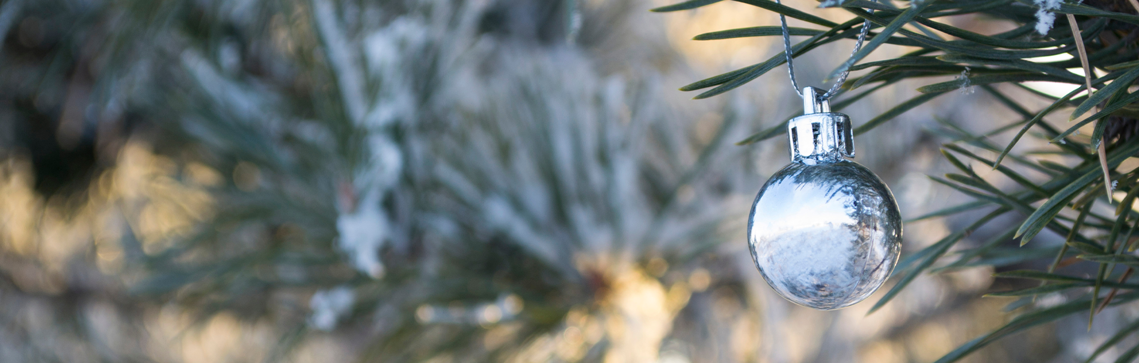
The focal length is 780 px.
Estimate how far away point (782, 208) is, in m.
0.153
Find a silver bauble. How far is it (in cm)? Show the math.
Location: (825, 217)
Endpoints: (811, 88), (829, 309)
Span in the image = sqrt((829 - 811)^2 + (309 - 88)^2) = 222 px
True span ≈ 4.4 cm
Depth = focal length * true span / span in the image = 780 * 4.4 / 222 = 15.5 cm
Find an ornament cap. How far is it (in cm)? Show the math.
Location: (819, 132)
Endpoints: (803, 88), (830, 161)
Span in the image = sqrt((830 - 803)^2 + (161 - 88)^2) = 78 px
True span ≈ 1.6 cm
Depth = focal length * true span / span in the image = 780 * 1.6 / 78 = 16.0 cm
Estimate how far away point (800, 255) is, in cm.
15.3
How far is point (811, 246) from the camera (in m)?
0.153
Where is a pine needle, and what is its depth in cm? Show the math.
Location: (1088, 85)
Endpoints: (1074, 16), (1108, 202)
Span in the image = sqrt((1108 - 1074)^2 + (202 - 16)^2) = 189 px
True span ≈ 3.2 cm
Depth = focal length * true span / span in the image = 780 * 3.2 / 189 = 13.2 cm
